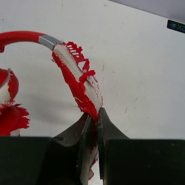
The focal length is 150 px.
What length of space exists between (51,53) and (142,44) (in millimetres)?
269

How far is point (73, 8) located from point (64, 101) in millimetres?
291

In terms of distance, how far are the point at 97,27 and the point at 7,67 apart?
276 millimetres

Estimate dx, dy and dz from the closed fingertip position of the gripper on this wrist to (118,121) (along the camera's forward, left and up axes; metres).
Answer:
(0.244, -0.065, -0.058)

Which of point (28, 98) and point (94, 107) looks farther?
point (28, 98)

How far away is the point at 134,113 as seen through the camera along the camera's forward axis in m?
0.400

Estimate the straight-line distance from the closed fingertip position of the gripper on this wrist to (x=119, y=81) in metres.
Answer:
0.284

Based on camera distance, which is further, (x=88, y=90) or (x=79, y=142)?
(x=88, y=90)

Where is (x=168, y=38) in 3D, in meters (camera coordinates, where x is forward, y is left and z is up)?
(0.456, -0.237, 0.171)

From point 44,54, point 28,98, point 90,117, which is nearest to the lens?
point 90,117

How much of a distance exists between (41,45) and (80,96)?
367 mm

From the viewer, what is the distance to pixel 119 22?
46.2cm

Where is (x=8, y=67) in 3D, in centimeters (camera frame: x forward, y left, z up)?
(41.7, 22.3, 6.6)

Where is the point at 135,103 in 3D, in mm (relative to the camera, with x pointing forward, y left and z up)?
(406, -118, -29)

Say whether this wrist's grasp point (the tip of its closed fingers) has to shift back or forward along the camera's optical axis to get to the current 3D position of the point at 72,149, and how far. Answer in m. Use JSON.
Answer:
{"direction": "back", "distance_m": 0.108}

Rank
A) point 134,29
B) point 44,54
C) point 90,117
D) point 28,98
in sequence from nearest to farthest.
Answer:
point 90,117, point 28,98, point 44,54, point 134,29

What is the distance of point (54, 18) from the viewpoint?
45.7 centimetres

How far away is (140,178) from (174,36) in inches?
21.01

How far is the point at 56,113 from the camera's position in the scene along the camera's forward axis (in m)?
0.394

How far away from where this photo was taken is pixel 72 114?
394mm

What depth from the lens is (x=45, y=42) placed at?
123 mm

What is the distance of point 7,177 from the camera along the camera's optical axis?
0.029m

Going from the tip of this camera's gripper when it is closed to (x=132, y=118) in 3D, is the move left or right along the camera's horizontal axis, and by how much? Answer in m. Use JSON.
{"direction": "right", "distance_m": 0.104}

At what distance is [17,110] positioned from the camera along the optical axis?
0.188 m

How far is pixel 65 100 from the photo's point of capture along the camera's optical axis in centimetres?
40.2

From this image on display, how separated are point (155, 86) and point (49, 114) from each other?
0.301 metres

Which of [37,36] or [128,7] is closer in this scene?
[37,36]
